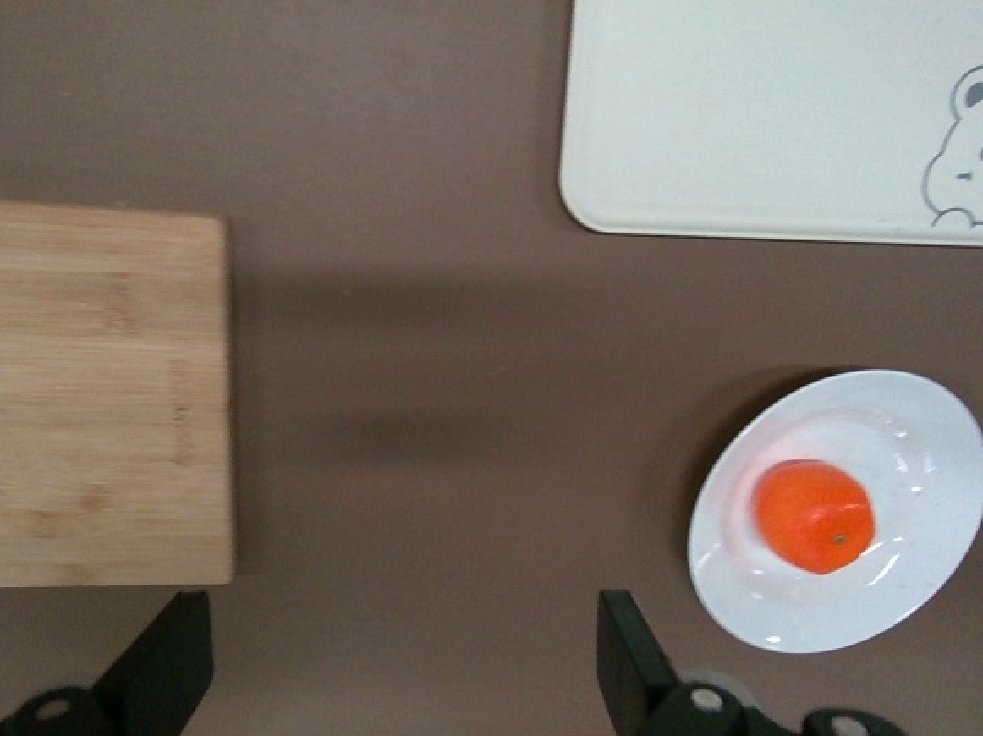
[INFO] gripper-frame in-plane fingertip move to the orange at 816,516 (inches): 10 right, then 3 down
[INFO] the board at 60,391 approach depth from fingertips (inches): 9
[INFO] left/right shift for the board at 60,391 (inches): 8 left
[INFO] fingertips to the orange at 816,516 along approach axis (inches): 11
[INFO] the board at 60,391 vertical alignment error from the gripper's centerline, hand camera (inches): 1 up
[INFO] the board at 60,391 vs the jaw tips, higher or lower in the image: higher
